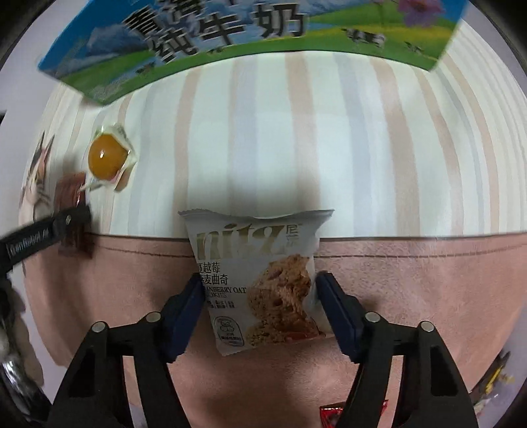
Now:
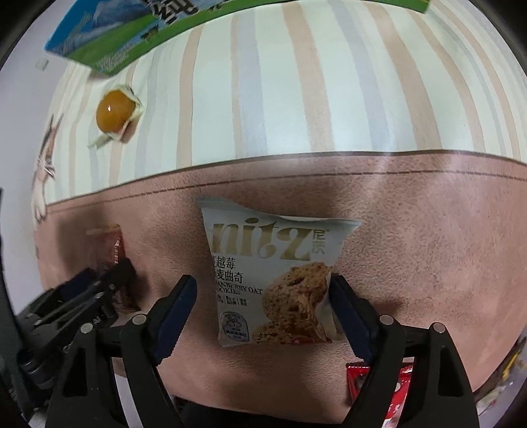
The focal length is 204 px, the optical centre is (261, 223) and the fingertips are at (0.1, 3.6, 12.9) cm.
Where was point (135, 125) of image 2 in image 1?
[128, 175]
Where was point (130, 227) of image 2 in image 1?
[122, 274]
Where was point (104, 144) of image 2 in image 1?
[97, 188]
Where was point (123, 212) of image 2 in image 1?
[115, 260]
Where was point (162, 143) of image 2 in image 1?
[155, 202]
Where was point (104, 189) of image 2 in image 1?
[97, 235]
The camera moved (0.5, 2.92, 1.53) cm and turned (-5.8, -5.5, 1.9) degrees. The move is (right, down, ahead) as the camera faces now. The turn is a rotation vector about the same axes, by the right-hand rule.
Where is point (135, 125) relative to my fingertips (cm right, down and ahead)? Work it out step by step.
In image 1: (128, 175)
Lens distortion: too large to triangulate
Depth by eye: about 12.8 cm
Right of the camera: about -10.2 cm
Down from the camera: about -7.9 cm
Offset = (right, down, depth) - fingertips = (-10.2, -7.9, 12.8) - (0.1, 3.6, 12.9) = (-10.3, -11.5, -0.1) cm
Between the fingers? no
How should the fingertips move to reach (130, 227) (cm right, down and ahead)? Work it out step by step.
In image 1: (122, 274)
Lens distortion: too large to triangulate
Depth by eye: about 13.7 cm
Right of the camera: about -10.3 cm
Down from the camera: about 0.3 cm
Offset = (right, down, depth) - fingertips = (-10.3, 0.3, 13.7) - (0.1, 3.6, 12.9) = (-10.4, -3.3, 0.8) cm
Between the fingers? no
